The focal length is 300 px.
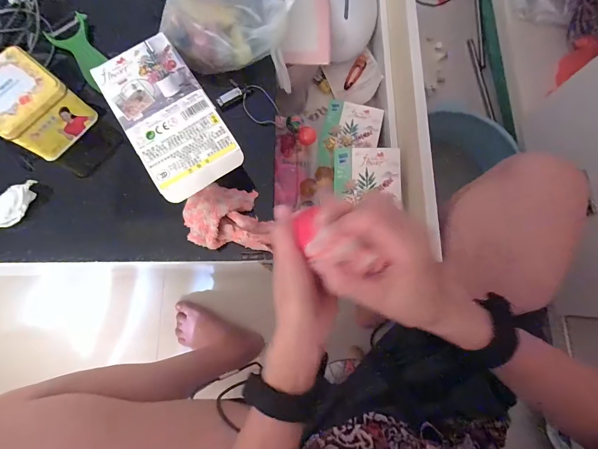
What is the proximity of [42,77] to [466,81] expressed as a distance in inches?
34.66

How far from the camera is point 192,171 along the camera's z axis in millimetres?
336

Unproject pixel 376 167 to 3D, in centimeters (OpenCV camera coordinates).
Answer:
(11.7, -8.5, 45.5)

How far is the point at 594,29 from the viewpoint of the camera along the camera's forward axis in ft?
1.92

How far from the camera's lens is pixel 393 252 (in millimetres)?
218

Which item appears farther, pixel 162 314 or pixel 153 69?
pixel 162 314

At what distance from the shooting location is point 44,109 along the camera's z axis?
0.36m

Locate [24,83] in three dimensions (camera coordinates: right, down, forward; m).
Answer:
(-0.315, -0.162, 0.350)

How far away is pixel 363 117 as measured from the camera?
0.53 meters

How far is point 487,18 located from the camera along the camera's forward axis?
0.80m

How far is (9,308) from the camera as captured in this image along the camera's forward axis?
774 millimetres

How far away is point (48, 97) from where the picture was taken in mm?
352

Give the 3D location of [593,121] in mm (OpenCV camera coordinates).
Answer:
(476, -167, 493)

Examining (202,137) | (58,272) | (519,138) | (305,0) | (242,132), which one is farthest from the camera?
(58,272)

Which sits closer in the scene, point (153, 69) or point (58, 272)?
point (153, 69)

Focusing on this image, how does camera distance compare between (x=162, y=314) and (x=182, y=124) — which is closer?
(x=182, y=124)

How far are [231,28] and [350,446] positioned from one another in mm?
542

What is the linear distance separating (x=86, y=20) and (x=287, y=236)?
1.504 feet

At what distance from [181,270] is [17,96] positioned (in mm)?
441

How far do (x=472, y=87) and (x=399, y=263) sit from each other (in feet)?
2.54

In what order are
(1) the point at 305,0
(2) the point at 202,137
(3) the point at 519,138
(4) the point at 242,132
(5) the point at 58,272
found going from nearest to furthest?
(2) the point at 202,137 → (4) the point at 242,132 → (1) the point at 305,0 → (3) the point at 519,138 → (5) the point at 58,272

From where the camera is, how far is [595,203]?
49.0cm

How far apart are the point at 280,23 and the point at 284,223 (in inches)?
12.00
